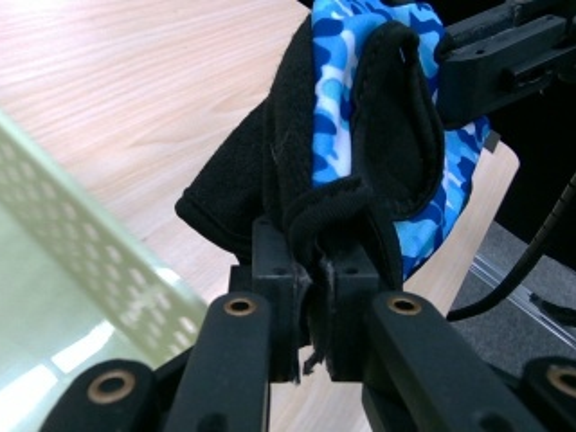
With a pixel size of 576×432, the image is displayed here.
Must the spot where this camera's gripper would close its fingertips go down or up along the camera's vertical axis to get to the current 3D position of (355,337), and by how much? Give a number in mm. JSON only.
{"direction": "down", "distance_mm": 18}

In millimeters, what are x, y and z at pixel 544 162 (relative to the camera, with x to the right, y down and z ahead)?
(832, -173, 1310)

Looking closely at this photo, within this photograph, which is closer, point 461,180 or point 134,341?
point 461,180

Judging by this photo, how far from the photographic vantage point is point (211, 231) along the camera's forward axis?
10.5 centimetres

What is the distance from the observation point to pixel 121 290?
0.591 ft

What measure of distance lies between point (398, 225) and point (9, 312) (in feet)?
0.665

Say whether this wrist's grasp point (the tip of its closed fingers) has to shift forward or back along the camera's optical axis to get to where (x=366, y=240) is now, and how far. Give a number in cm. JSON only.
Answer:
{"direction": "back", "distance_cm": 2.2}

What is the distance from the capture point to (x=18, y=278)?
0.207 meters

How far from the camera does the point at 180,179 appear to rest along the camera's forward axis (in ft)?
0.984

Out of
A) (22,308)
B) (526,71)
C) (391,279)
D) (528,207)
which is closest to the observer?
(391,279)

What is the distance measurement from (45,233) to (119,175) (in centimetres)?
8.8

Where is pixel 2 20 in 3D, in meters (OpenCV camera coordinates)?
(-0.263, -0.180, 0.341)

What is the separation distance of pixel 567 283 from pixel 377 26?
1.879 metres

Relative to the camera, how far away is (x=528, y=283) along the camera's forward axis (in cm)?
151.5

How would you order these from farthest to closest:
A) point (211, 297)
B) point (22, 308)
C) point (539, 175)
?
point (539, 175) > point (211, 297) > point (22, 308)

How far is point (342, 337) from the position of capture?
7.8 cm

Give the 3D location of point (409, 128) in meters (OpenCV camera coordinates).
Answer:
(0.034, -0.024, 0.111)

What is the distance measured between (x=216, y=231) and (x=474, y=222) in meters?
0.342

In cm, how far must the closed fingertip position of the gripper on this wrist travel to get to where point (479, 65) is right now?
8.1

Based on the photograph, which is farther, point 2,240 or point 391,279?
point 2,240

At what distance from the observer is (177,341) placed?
17.1 cm

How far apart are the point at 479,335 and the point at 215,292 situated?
1261 mm

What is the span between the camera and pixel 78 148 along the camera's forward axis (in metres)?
0.283

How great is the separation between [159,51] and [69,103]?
12.8 centimetres

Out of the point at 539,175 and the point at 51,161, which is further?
the point at 539,175

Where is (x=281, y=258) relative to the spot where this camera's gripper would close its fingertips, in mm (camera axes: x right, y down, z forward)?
(-5, 2, -31)

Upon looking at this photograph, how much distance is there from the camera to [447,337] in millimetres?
62
